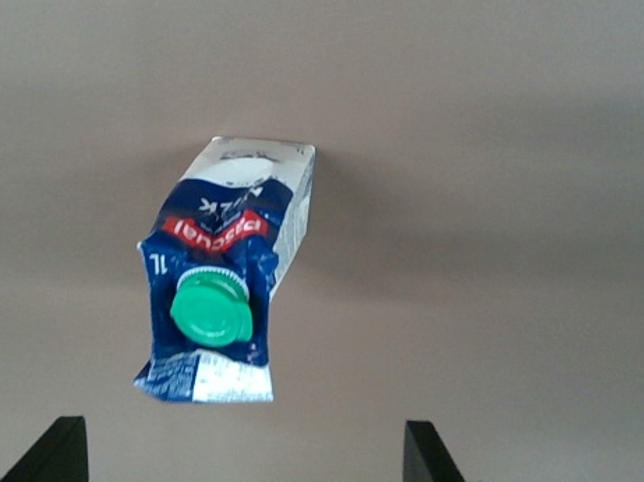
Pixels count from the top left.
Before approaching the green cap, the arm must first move 2.0cm to the left and 2.5cm up.
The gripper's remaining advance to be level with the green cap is 5.7cm.
